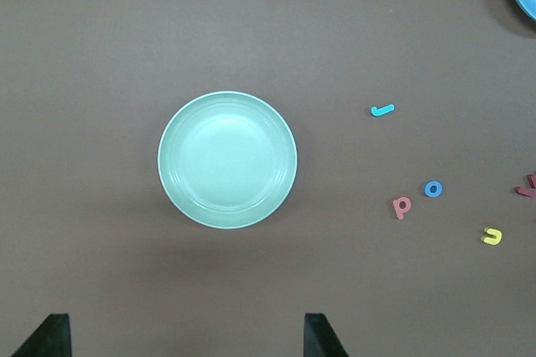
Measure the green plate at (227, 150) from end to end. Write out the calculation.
Physical size ~ 19.6 cm
Opposite edges: (158, 160), (296, 160)
Size in pixels = 296 - 158 = 138 px
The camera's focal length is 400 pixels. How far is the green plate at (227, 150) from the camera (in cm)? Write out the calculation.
Depth = focal length * physical size / size in pixels = 400 * 19.6 / 138 = 56.8 cm
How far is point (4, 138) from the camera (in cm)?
58.8
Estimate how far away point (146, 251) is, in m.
0.612
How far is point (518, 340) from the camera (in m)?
0.625
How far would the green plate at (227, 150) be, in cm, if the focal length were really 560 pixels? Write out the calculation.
Depth = focal length * physical size / size in pixels = 560 * 19.6 / 138 = 79.5 cm
